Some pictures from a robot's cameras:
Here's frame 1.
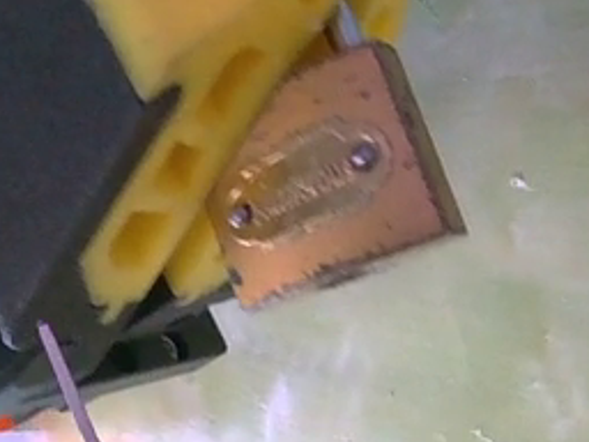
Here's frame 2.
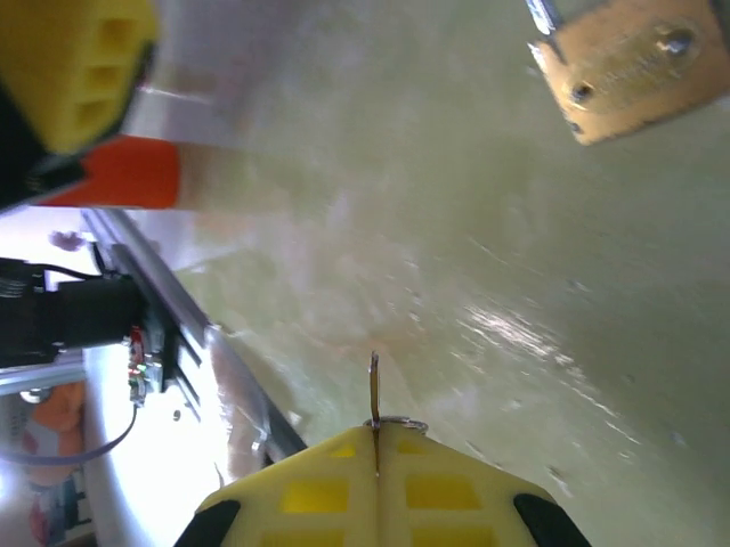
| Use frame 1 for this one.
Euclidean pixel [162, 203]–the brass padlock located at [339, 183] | 0.9 inches |
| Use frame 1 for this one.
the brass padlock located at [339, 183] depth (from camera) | 4.4 inches |
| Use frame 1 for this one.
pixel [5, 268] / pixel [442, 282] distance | 4.1 inches |
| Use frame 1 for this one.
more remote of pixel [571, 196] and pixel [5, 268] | Pixel [571, 196] |
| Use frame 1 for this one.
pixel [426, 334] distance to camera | 7.4 inches |
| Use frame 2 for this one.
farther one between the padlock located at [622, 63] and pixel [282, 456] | Pixel [282, 456] |
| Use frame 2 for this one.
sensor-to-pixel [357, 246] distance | 6.8 inches |
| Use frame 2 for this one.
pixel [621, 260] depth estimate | 4.0 inches |
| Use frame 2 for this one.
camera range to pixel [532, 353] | 4.7 inches |
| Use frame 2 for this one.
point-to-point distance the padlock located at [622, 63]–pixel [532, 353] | 2.8 inches |
